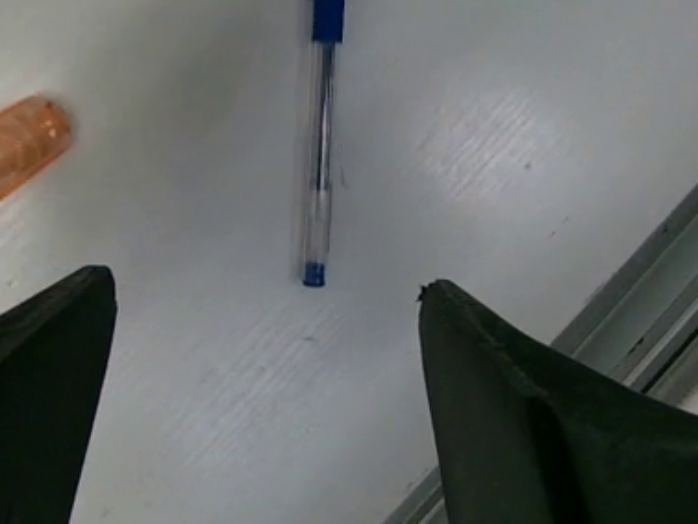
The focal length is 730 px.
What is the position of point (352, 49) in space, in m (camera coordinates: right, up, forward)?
(0.001, 0.074, 0.248)

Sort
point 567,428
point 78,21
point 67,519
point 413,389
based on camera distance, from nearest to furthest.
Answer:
point 567,428, point 67,519, point 78,21, point 413,389

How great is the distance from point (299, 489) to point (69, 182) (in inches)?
5.52

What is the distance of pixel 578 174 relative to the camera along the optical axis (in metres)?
0.29

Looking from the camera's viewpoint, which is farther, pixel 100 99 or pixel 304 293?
pixel 304 293

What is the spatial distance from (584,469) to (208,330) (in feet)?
0.65

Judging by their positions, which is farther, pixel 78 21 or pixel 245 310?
pixel 245 310

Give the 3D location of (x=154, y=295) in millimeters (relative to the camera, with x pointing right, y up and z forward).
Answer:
(-66, -11, 244)

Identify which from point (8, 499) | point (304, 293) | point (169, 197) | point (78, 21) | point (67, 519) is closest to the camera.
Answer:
point (8, 499)

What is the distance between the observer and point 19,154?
0.21m

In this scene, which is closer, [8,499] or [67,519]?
[8,499]

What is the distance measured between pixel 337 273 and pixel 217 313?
45 mm

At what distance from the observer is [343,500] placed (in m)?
0.28

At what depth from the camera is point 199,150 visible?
23.9 cm

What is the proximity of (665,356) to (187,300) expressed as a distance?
20.4cm

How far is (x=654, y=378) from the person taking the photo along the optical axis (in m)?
0.32

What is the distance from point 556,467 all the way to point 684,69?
0.27 metres

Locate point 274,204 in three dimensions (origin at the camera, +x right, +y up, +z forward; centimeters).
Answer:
(-2.6, 2.0, 25.1)

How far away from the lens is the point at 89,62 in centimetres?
22.2

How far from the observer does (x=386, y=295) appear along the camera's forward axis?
272 mm

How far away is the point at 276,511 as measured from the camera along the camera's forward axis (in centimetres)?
27.6

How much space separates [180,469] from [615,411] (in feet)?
0.68

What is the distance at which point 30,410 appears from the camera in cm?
10.4
